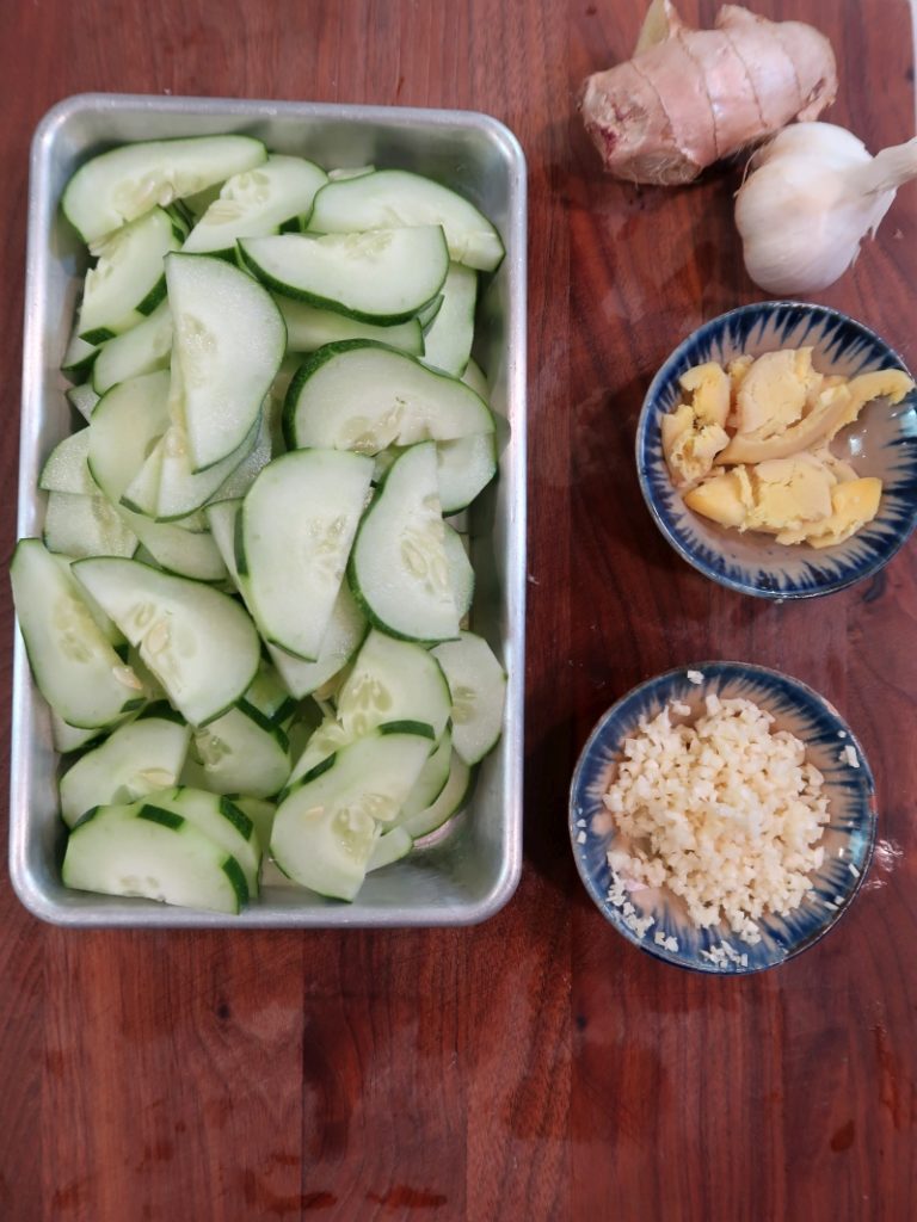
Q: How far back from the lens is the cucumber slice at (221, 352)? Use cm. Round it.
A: 39
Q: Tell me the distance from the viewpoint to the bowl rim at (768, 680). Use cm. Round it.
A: 44
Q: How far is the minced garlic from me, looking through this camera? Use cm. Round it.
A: 43
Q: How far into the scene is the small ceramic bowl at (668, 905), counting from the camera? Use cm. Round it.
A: 44
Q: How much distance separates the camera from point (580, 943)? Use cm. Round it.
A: 46
